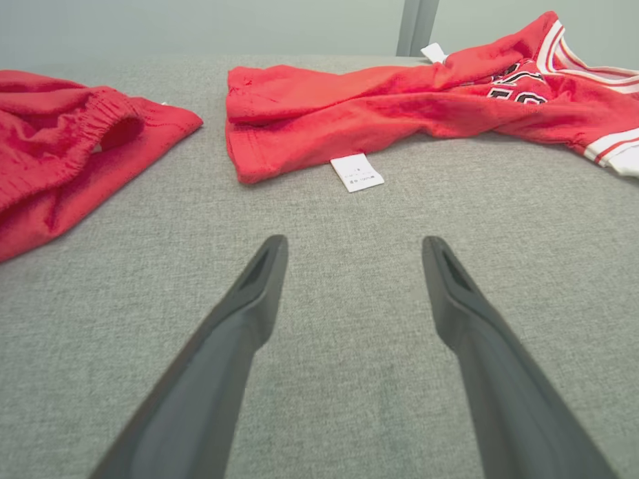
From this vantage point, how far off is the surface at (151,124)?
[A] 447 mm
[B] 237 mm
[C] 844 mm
B
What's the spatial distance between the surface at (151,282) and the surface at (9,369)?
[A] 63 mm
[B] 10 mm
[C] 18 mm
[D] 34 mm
A
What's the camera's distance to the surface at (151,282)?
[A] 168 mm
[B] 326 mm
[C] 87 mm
A
